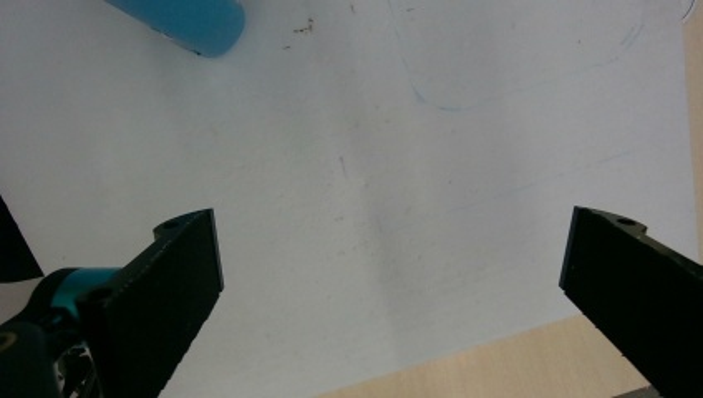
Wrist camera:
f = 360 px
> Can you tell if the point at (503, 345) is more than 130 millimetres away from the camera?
yes
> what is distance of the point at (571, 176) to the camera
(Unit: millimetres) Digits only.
281
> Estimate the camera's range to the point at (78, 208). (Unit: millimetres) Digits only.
260
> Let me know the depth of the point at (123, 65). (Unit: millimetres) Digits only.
242
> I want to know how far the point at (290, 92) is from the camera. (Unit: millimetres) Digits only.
252
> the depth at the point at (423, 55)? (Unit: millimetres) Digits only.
253
